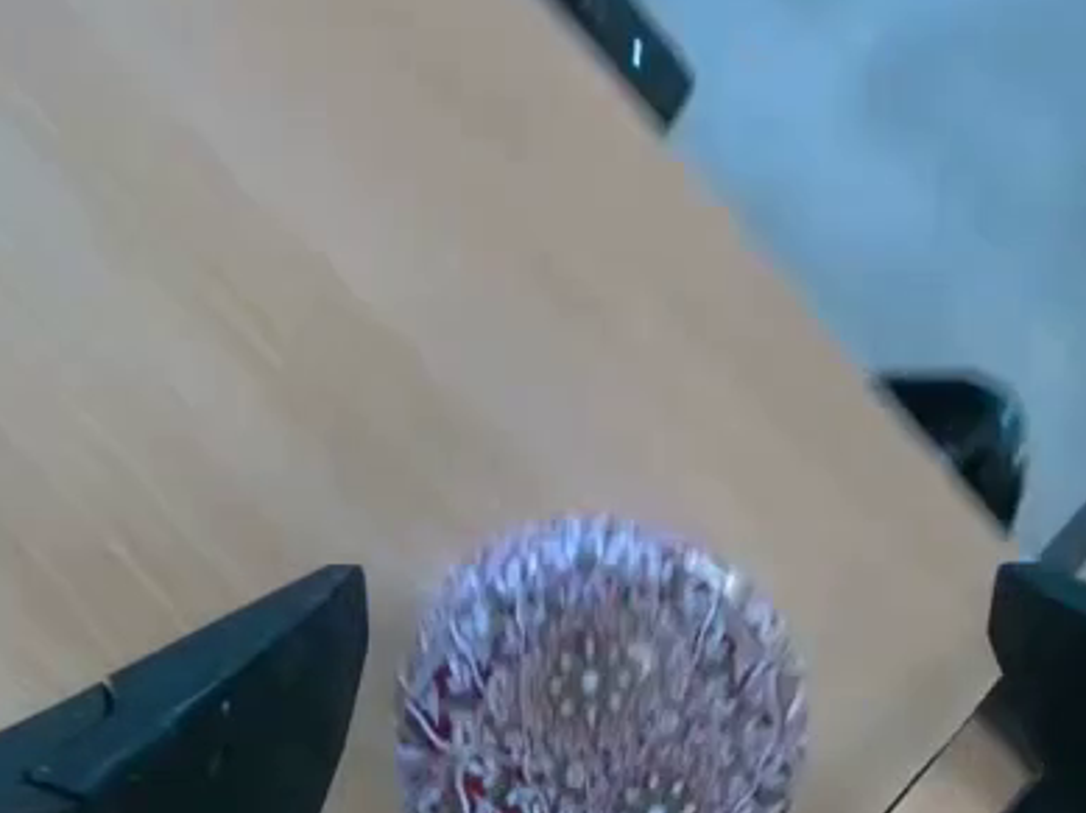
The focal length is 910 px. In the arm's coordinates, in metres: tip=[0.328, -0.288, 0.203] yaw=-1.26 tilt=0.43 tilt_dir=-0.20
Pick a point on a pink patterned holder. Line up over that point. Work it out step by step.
Pink patterned holder: pixel (615, 780)
Going straight down, the gripper lands at: (599, 548)
Gap right in the image ≈ -0.008 m
Gap up in the image ≈ -0.025 m
Image right, in the arm's axes = (cos(yaw), sin(yaw)) = (cos(-1.26), sin(-1.26)) = (0.306, -0.952)
Image up, in the arm's axes = (-sin(yaw), cos(yaw)) = (0.952, 0.306)
Move = gap right · image right + gap up · image up = -0.008 · (0.306, -0.952) + (-0.025) · (0.952, 0.306) = (-0.026, 0.000) m
Target = tip + move = (0.328, -0.288) + (-0.026, 0.000) = (0.302, -0.288) m
Distance to move = √((-0.026)² + 0.000²) = 0.026 m
Lined up before moving (within 0.02 m)? 0.026 ≥ 0.02, so no
